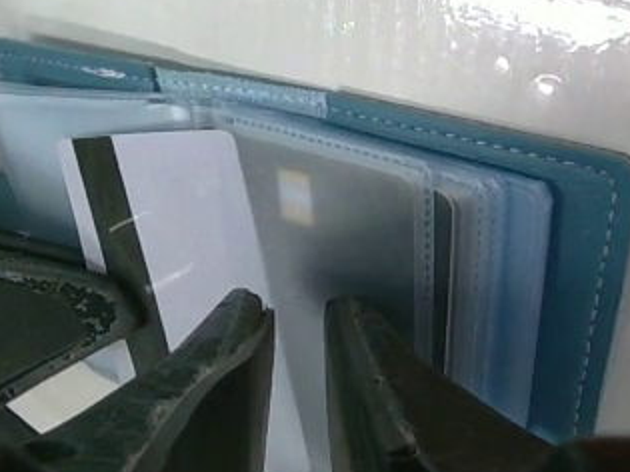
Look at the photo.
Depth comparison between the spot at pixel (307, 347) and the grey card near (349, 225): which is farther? I think the spot at pixel (307, 347).
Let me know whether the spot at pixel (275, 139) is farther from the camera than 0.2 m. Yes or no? No.
